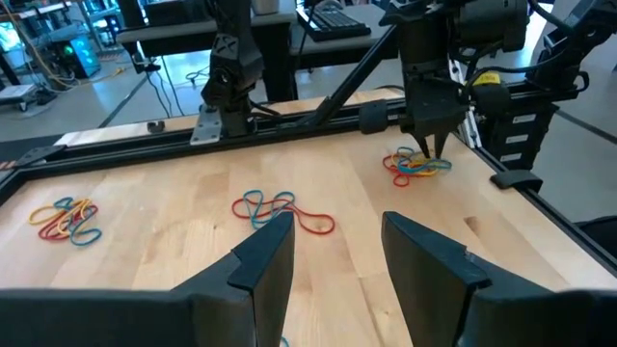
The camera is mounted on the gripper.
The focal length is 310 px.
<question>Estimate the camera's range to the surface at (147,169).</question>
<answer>about 51.6 centimeters</answer>
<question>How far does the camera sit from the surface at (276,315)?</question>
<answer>about 7.6 centimeters</answer>
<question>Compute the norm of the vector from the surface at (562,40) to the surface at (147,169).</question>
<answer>about 74.0 centimeters</answer>
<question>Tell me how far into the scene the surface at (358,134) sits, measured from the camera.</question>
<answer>about 54.8 centimeters</answer>
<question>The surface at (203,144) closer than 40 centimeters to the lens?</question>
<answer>no</answer>
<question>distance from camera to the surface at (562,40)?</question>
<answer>about 53.4 centimeters</answer>
